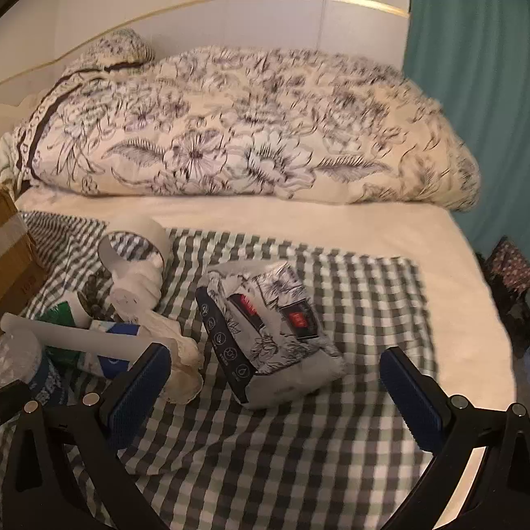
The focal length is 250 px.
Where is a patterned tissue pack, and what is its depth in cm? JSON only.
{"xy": [268, 330], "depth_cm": 16.5}
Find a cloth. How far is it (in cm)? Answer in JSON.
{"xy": [317, 448], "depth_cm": 14.7}
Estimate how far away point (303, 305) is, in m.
0.21
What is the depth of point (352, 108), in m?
0.34
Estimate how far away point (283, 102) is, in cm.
36.2
